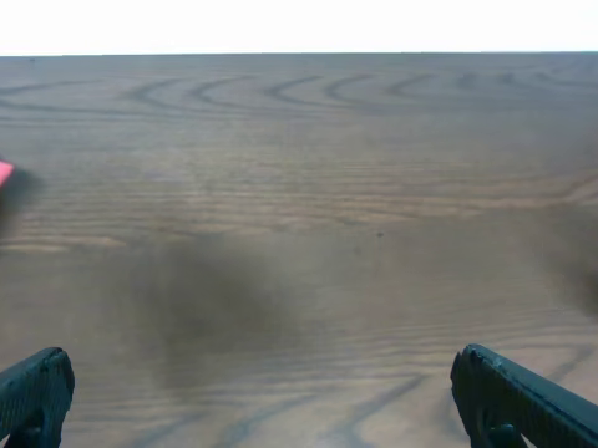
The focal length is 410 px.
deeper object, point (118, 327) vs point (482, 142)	point (482, 142)
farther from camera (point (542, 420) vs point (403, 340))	point (403, 340)
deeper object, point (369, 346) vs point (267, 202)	point (267, 202)
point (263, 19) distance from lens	61.4 centimetres
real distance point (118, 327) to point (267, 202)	21.7 centimetres
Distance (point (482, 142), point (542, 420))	60.9 centimetres
